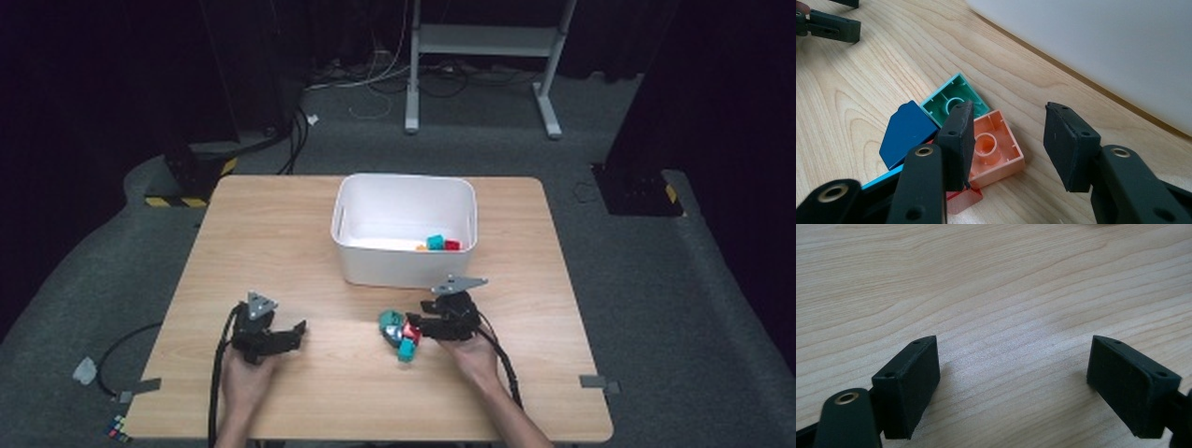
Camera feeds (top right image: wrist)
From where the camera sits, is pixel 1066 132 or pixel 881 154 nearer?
pixel 1066 132

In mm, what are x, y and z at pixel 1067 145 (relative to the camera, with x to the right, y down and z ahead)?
(28, 13, 76)

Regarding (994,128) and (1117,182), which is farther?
(994,128)

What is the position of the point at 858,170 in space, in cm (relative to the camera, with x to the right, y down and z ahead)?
(-9.4, 4.1, 14.0)

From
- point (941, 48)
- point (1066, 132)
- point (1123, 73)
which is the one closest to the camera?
point (1066, 132)

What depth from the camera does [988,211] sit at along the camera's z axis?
11.1 centimetres

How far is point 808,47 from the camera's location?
23.6 cm

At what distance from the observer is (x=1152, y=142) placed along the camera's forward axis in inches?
4.42

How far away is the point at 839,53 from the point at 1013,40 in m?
0.189

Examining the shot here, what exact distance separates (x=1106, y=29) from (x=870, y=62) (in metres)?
0.204

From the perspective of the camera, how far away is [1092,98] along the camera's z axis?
133 mm

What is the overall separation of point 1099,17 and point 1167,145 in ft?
0.259

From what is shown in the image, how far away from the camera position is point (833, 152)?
152mm

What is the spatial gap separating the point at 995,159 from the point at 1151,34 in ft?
0.276

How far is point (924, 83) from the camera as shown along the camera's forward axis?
6.67 inches

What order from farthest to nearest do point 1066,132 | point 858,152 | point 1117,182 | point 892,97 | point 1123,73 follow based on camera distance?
point 892,97 → point 858,152 → point 1123,73 → point 1066,132 → point 1117,182

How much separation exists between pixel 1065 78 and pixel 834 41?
10.06 inches

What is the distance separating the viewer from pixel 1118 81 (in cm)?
11.0

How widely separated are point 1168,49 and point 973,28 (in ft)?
0.508

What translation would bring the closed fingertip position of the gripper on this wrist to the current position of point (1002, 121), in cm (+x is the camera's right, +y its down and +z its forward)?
(-0.5, -0.2, -1.2)

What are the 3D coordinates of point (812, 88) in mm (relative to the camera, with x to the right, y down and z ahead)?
(-176, -23, 196)

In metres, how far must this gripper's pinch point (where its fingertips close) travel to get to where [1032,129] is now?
0.025

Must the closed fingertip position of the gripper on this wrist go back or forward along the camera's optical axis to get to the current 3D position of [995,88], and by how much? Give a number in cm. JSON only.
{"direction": "forward", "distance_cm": 4.0}

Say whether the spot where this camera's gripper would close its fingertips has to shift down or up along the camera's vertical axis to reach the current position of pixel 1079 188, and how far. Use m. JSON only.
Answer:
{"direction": "down", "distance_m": 0.022}

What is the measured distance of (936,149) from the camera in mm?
68

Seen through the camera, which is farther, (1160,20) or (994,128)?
(994,128)

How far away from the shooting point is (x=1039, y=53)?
16.2 centimetres
